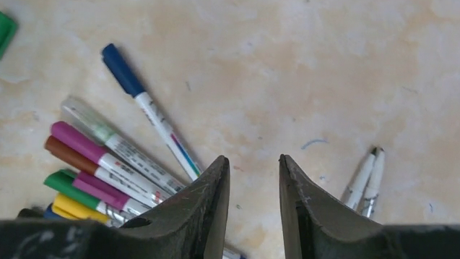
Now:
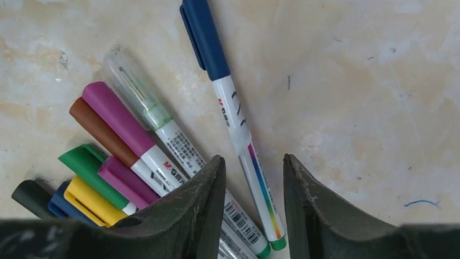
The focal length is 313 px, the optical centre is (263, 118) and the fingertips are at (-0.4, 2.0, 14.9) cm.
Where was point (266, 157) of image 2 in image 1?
[188, 141]
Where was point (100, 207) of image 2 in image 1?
[80, 211]
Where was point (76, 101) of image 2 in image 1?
[48, 139]
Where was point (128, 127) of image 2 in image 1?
[86, 145]
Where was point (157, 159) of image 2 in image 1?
[109, 162]
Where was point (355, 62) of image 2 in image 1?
[227, 59]
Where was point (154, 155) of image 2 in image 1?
[106, 159]
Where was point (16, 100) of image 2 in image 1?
[9, 153]
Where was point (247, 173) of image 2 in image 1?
[176, 155]
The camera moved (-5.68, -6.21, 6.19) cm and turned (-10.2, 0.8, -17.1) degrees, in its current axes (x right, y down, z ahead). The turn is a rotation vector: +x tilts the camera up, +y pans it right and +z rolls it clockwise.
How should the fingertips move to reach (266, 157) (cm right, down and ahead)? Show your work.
Same point in image 1: (188, 141)
Lens distortion: small
Corrected for the turn = (188, 141) rotated by (10.2, -0.8, 17.1) degrees = (188, 62)
Shift in y = 62 - 157 = -95 px
Pixels from centre = 62 - 118 = -56 px
Depth = (focal length · move down - pixels from centre · move ahead) / shift = (313 · (-6.21) - (-56) · 6.19) / (-95) = (-1943.73 - (-346.64)) / (-95) = -1597.09 / (-95) = 16.8 cm
Right of the camera = (x - centre x) · depth / focal length = (266 - 263) · 16.8 / 313 = 0.2 cm
Down from the camera = (y - centre y) · depth / focal length = (157 - 118) · 16.8 / 313 = 2.1 cm
From the fingertips = (right, down, depth) - fingertips = (0.2, 2.1, 16.8) - (-0.4, 2.0, 14.9) = (0.6, 0.1, 1.9) cm
Between the fingers? maybe
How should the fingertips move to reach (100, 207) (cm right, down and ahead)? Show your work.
Same point in image 1: (80, 211)
Lens distortion: small
Corrected for the turn = (80, 211) rotated by (10.2, -0.8, 17.1) degrees = (67, 97)
Shift in y = 97 - 207 = -110 px
Pixels from centre = 97 - 118 = -21 px
Depth = (focal length · move down - pixels from centre · move ahead) / shift = (313 · (-6.21) - (-21) · 6.19) / (-110) = (-1943.73 - (-129.99)) / (-110) = -1813.74 / (-110) = 16.5 cm
Right of the camera = (x - centre x) · depth / focal length = (100 - 263) · 16.5 / 313 = -8.6 cm
Down from the camera = (y - centre y) · depth / focal length = (207 - 118) · 16.5 / 313 = 4.7 cm
From the fingertips = (right, down, depth) - fingertips = (-8.6, 4.7, 16.5) - (-0.4, 2.0, 14.9) = (-8.2, 2.7, 1.6) cm
Between the fingers? no
